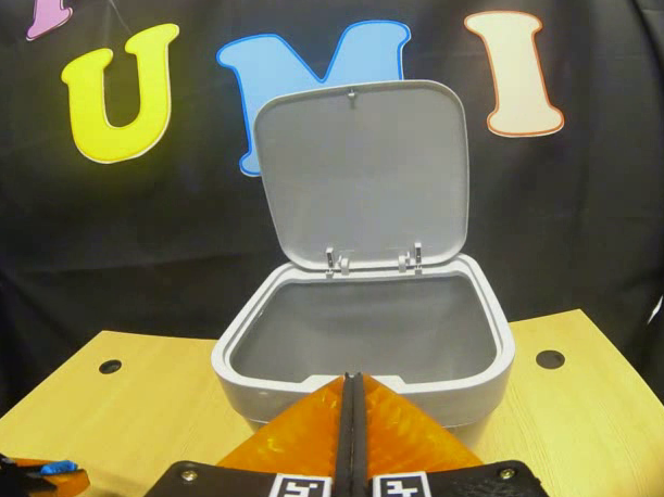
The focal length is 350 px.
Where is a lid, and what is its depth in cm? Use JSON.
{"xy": [360, 142], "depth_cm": 31.1}
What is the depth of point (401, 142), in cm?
31.1
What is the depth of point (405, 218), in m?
0.35
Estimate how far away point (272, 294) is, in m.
0.33
